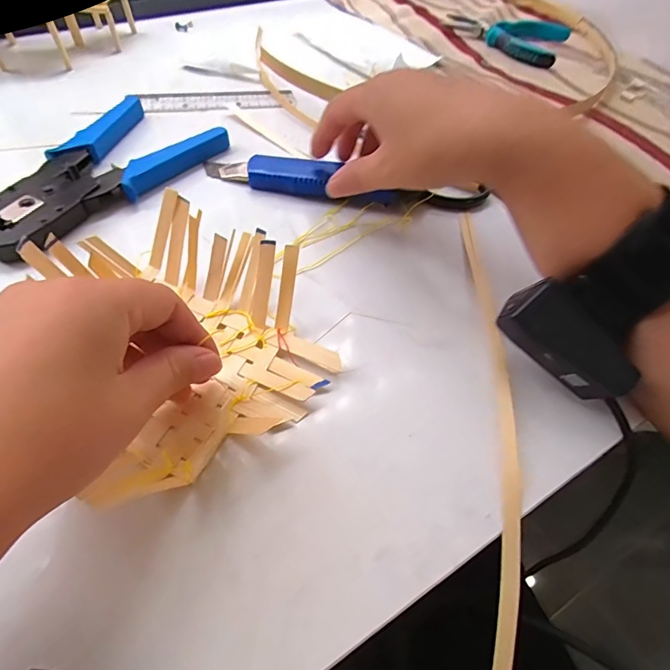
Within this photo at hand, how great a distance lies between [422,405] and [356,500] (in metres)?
0.065

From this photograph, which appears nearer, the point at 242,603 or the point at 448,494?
the point at 242,603

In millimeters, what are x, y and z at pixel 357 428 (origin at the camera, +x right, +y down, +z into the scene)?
(12, 50, 231)

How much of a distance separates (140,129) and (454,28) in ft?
1.328

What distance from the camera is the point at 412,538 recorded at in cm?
19.8

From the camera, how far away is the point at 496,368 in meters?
0.245

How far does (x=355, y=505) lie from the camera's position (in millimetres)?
206

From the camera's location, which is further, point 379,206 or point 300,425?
point 379,206

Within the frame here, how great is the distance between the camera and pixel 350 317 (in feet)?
0.907

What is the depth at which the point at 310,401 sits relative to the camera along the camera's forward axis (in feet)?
0.783

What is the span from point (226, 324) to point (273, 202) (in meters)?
0.128

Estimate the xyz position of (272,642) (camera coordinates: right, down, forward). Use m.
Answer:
(-0.026, 0.126, 0.175)

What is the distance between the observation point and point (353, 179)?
28.5 cm

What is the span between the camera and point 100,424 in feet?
0.482

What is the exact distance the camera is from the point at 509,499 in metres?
0.212

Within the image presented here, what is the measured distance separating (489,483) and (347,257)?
6.85 inches

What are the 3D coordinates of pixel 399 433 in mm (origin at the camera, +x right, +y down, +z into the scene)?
(35, 53, 231)

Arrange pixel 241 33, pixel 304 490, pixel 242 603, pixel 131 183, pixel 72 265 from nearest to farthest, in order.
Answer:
pixel 242 603
pixel 304 490
pixel 72 265
pixel 131 183
pixel 241 33

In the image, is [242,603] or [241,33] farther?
[241,33]

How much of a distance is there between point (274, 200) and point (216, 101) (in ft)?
0.496

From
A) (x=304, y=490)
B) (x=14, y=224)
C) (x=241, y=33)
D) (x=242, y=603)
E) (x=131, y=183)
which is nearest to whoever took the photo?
(x=242, y=603)

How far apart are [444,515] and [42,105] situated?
46.6cm

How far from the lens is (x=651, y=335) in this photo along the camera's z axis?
21.3cm
